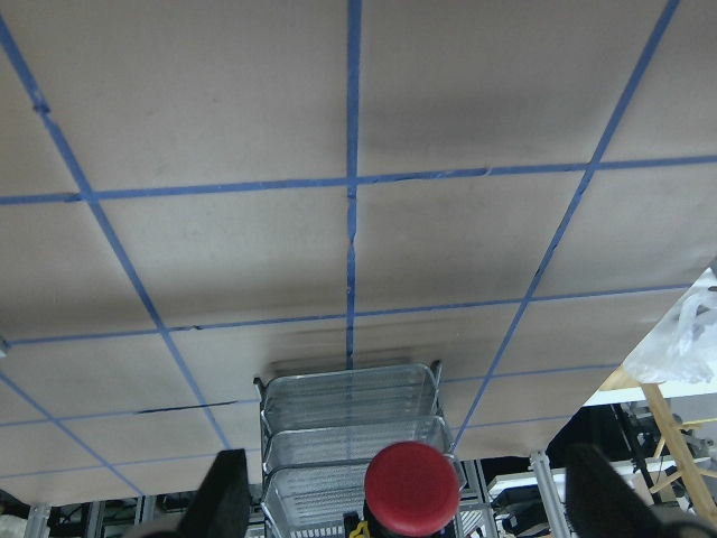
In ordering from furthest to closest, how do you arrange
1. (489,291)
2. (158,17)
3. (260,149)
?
(489,291) > (260,149) > (158,17)

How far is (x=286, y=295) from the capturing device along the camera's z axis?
24.91 inches

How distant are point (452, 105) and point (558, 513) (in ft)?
3.51

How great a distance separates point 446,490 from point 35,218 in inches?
17.32

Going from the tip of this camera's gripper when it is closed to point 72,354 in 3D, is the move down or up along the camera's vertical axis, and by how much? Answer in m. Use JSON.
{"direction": "down", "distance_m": 0.053}

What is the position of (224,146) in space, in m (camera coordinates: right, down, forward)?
(-0.117, -0.107, 0.445)

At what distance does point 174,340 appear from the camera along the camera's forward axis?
27.06 inches

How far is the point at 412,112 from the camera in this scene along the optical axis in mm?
438

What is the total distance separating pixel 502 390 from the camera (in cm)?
95.8

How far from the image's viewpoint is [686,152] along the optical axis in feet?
1.68

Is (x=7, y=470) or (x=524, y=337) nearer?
(x=524, y=337)

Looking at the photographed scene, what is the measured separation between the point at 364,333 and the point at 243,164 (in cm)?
34.1

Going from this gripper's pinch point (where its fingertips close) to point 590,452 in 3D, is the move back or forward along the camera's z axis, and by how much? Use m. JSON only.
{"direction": "back", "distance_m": 0.024}

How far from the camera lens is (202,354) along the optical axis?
0.72 m

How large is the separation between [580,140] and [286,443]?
60.8cm

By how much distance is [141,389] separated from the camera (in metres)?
0.79

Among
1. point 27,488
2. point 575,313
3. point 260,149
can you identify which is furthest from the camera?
point 27,488

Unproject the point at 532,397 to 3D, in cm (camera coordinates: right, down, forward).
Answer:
(33.0, 24.4, 100.2)

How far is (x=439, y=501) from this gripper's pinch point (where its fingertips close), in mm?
140

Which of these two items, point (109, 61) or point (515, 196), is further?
point (515, 196)

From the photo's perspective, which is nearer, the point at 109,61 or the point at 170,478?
the point at 109,61

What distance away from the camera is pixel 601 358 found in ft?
2.91

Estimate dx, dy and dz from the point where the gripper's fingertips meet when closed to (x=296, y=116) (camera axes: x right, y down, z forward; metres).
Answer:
(-0.066, -0.185, 0.269)

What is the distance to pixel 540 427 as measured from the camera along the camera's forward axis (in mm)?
1159

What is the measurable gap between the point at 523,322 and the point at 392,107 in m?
0.44

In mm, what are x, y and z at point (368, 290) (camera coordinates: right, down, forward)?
(8, 25, 646)
